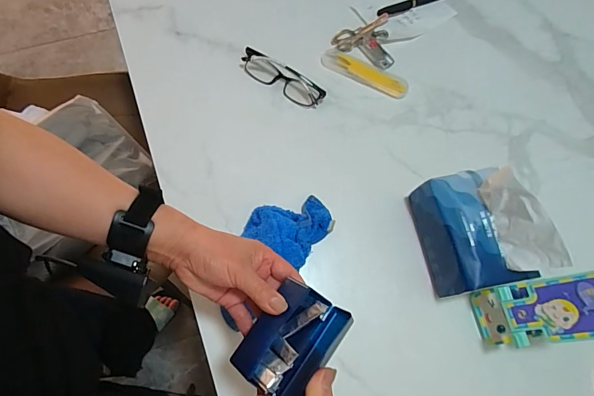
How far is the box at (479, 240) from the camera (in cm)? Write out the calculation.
Edge pixels: (423, 258), (551, 220)
Actual size ≈ 15.7 cm
Apparent size = √((551 − 423)² + (258 − 220)²) = 134 px
Focal length ≈ 380 px
Distance = focal length × actual size ÷ apparent size = 380 × 15.7 ÷ 134 = 44.5 cm
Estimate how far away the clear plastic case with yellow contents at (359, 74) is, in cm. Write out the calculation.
Edge pixels: (323, 54), (406, 93)
Actual size ≈ 13.8 cm
Apparent size = √((406 − 323)² + (93 − 54)²) = 92 px
Distance = focal length × actual size ÷ apparent size = 380 × 13.8 ÷ 92 = 57.0 cm
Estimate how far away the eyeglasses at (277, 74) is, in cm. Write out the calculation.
Edge pixels: (242, 56), (320, 103)
Actual size ≈ 13.5 cm
Apparent size = √((320 − 242)² + (103 − 56)²) = 91 px
Distance = focal length × actual size ÷ apparent size = 380 × 13.5 ÷ 91 = 56.4 cm
